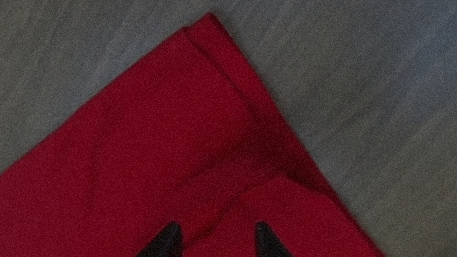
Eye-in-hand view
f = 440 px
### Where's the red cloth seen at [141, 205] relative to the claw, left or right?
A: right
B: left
B: left

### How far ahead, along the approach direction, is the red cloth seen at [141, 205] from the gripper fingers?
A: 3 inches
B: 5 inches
A: 3 inches

